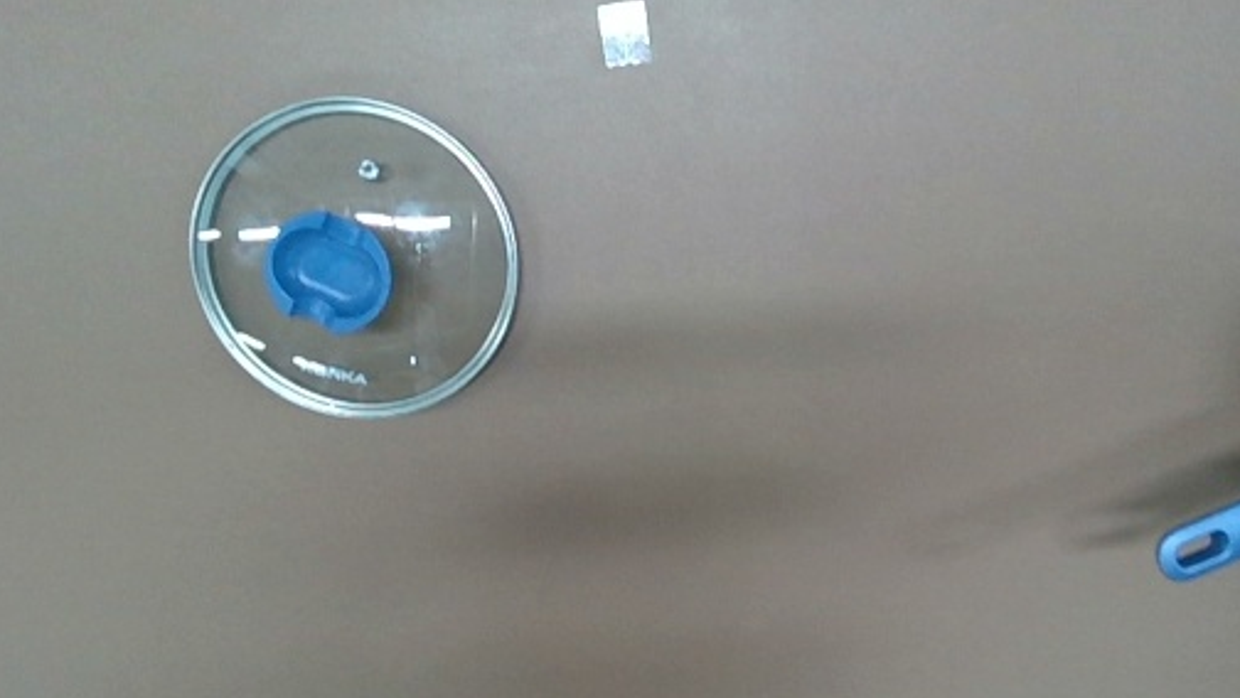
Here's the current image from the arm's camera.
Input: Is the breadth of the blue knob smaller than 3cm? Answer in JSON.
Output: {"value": false}
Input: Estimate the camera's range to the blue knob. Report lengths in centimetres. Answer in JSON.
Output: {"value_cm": 46.2}
